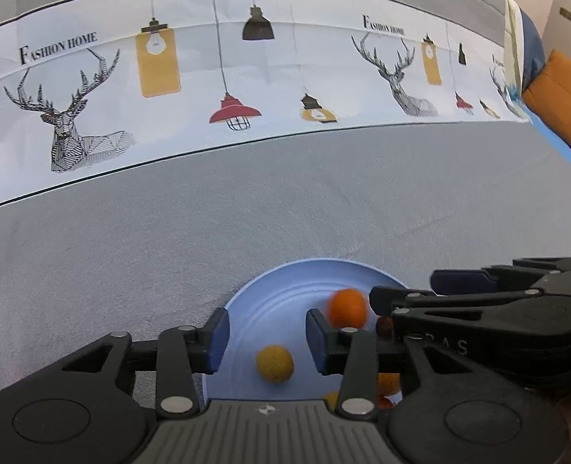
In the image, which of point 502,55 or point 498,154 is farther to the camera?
point 502,55

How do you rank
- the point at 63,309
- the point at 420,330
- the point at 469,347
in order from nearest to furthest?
the point at 469,347 < the point at 420,330 < the point at 63,309

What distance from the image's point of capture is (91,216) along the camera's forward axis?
0.935 ft

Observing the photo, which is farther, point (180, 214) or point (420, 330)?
point (180, 214)

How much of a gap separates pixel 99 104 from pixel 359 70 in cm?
46.6

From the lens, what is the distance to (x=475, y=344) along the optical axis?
0.088 metres

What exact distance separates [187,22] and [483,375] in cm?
51.9

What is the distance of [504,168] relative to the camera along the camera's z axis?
0.507 meters

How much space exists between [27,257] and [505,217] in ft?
2.093

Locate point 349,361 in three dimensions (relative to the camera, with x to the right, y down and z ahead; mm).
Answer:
(19, 37, 82)

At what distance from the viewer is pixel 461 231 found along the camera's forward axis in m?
0.356

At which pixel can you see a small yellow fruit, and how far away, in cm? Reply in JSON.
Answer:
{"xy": [274, 364], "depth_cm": 20.8}

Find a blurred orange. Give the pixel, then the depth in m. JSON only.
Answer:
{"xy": [346, 307], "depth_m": 0.234}

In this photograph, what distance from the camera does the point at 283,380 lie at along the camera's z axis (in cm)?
20.9

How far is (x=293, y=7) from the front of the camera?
43.4 centimetres

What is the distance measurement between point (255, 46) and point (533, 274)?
0.483 meters

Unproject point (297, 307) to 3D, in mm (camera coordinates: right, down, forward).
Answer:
(10, 63, 252)

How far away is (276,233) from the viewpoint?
0.311m

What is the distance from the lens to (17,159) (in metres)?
0.304

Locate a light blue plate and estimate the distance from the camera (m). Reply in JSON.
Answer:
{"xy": [278, 290], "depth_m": 0.251}
